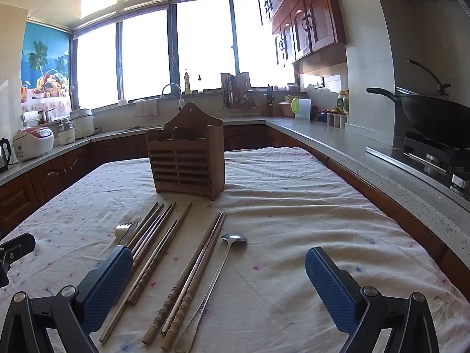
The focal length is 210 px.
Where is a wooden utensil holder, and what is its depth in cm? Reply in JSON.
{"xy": [186, 161], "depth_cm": 38.1}
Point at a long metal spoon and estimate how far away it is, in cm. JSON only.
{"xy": [214, 279], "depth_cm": 20.6}
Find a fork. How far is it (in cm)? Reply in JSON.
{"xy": [125, 230], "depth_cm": 28.9}
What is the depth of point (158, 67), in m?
1.89
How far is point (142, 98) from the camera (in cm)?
201.4
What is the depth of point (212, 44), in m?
1.79
